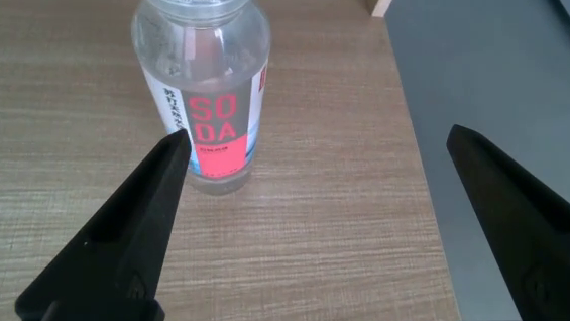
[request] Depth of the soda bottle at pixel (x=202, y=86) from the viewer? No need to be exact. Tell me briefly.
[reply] Maybe 14 cm.
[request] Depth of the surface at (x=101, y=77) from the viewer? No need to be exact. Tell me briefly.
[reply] Maybe 29 cm.
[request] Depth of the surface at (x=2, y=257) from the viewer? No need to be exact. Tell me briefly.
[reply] Maybe 22 cm.
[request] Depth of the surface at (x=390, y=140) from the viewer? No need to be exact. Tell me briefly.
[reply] Maybe 31 cm.
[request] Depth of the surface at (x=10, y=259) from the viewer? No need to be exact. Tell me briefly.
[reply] Maybe 22 cm.
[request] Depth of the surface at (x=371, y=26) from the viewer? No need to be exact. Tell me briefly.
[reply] Maybe 36 cm.
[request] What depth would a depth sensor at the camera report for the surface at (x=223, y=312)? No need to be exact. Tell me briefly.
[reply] 23 cm from the camera.
